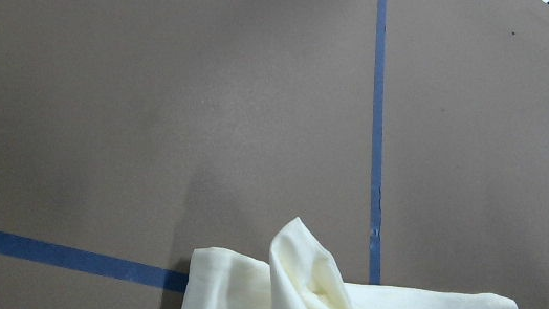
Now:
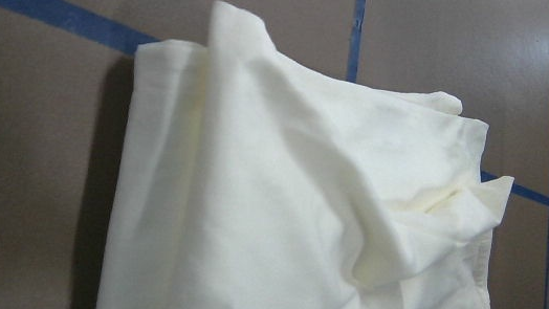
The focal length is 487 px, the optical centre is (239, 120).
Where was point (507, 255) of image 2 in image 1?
out of view
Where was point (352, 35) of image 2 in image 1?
[371, 243]
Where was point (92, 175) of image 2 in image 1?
out of view
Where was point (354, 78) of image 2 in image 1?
[377, 281]
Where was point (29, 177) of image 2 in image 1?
out of view
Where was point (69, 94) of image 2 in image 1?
out of view
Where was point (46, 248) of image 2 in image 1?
out of view
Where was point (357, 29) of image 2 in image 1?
[376, 237]
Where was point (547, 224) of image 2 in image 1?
out of view
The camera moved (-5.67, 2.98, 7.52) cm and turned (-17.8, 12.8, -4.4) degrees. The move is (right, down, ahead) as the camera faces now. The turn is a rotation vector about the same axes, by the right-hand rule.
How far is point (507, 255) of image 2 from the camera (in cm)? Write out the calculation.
Match in image 1: out of view, so can't triangulate
Depth by eye ≈ 44.5 cm
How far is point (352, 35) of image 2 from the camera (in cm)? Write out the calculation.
Match in image 1: (371, 243)
Lens distortion: small
Without the rotation = (371, 243) rotated by (17.8, -12.8, 4.4) degrees = (253, 92)
Parallax in x = 253 - 352 = -99 px
Pixels from centre = 253 - 239 = 14 px
Depth = (focal length × move right - pixels from centre × move ahead) / parallax = (487 × (-5.67) - 14 × 7.52) / (-99) = (-2761.29 - 105.28) / (-99) = -2866.57 / (-99) = 29.0 cm
